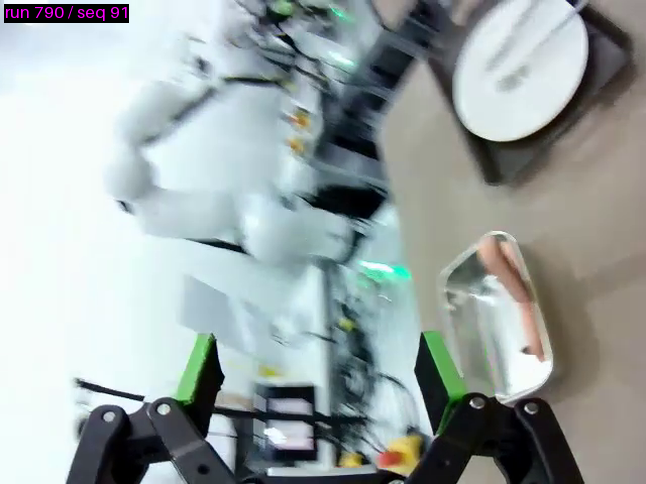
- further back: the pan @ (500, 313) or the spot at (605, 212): pan @ (500, 313)
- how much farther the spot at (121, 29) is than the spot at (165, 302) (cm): 71.6
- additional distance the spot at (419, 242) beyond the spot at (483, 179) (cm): 16.0
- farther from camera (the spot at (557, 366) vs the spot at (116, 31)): spot at (116, 31)
